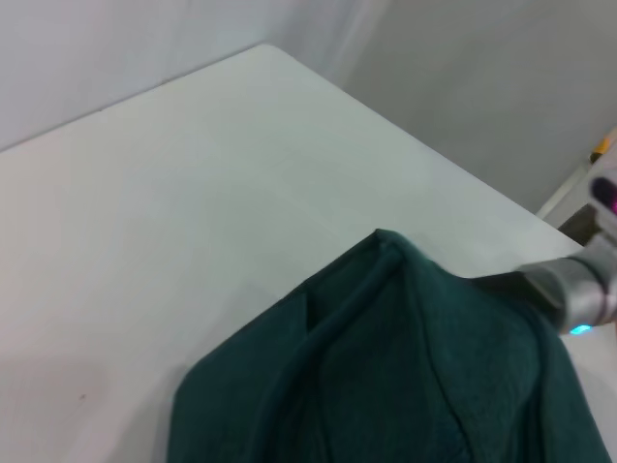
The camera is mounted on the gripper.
Depth to point x=54, y=118, please. Answer: 49.1 cm
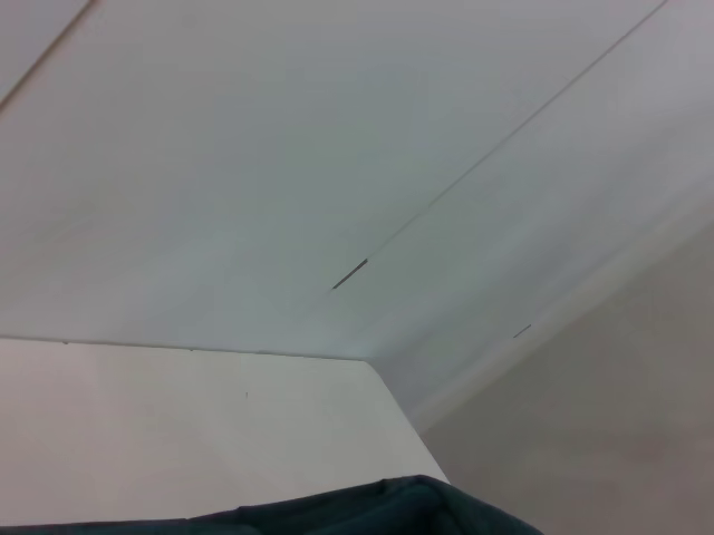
Depth to point x=324, y=310, please. Answer: 66.7 cm
